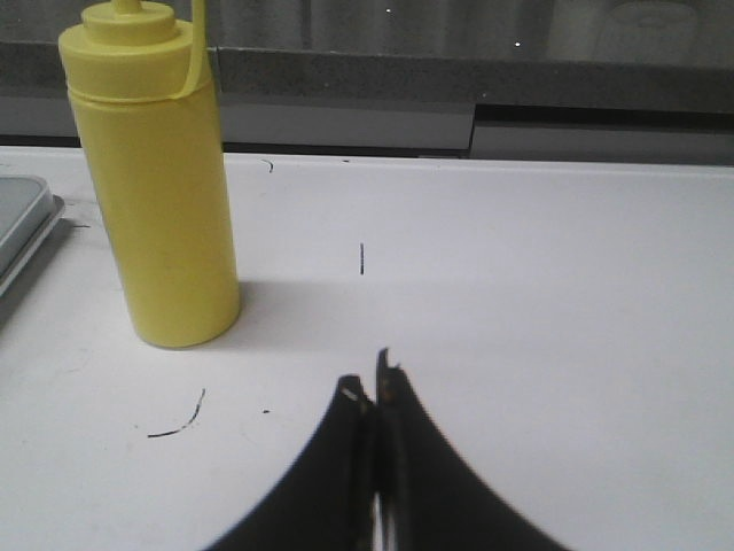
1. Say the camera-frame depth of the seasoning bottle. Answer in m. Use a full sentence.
The z-distance from the camera to the seasoning bottle is 0.260 m.
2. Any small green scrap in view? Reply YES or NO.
NO.
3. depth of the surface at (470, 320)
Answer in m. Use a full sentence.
The surface at (470, 320) appears at a camera distance of 0.348 m.
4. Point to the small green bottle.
I can't see the small green bottle here.
